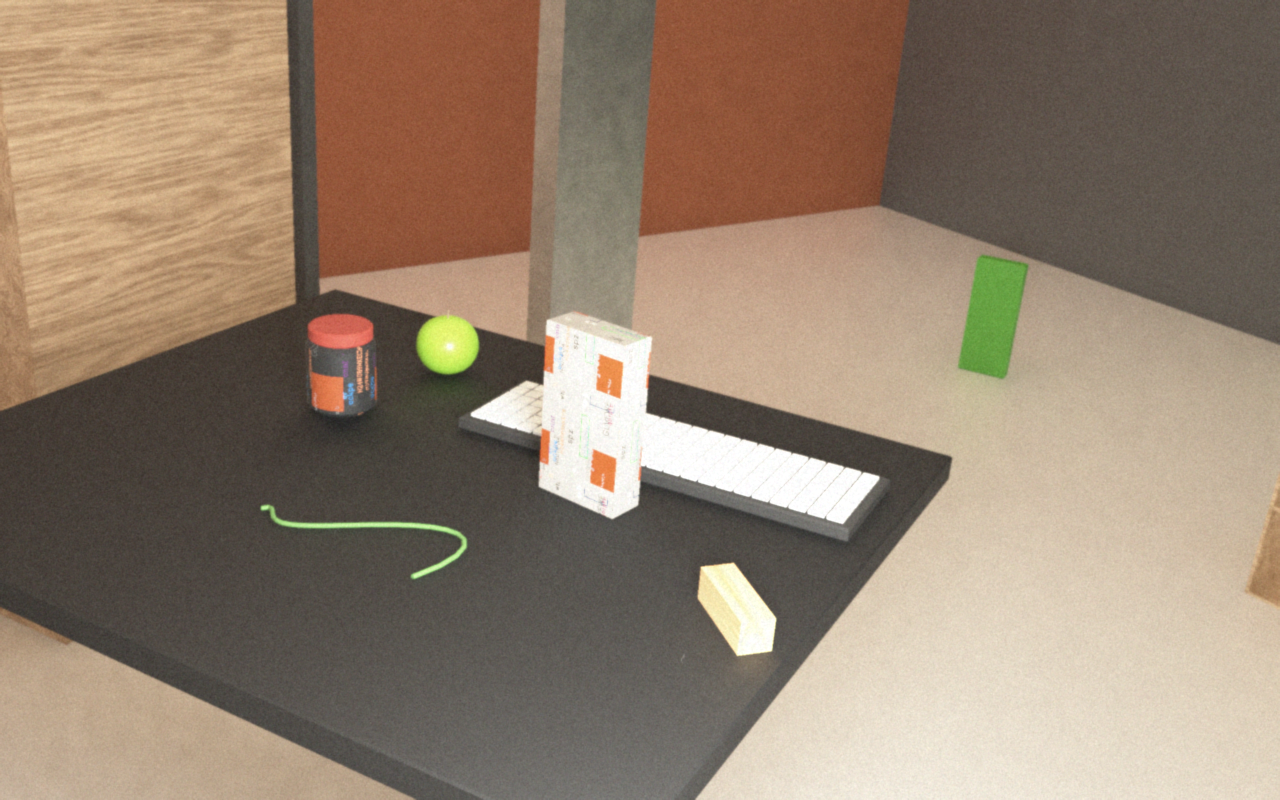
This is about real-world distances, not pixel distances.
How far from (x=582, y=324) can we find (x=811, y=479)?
28.7 cm

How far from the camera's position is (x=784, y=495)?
1271 millimetres

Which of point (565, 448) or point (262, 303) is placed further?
point (262, 303)

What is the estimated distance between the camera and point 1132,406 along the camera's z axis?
11.658 ft

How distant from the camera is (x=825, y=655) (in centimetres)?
234.3

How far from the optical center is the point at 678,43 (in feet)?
14.80

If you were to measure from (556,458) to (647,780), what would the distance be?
0.42 meters

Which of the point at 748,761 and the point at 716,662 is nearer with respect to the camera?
the point at 716,662

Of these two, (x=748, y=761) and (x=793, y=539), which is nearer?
(x=793, y=539)

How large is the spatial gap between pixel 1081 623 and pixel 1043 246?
2552 millimetres

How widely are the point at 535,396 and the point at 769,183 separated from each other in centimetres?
368.9

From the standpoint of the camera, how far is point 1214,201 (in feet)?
13.83

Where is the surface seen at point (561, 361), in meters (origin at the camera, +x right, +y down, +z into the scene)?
(-0.073, -0.036, 1.222)

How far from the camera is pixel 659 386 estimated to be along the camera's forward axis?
5.073 feet

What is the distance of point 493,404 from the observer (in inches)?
55.93

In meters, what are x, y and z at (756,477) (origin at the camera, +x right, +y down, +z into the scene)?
(0.115, 0.077, 1.305)

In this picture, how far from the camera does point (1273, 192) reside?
4053mm
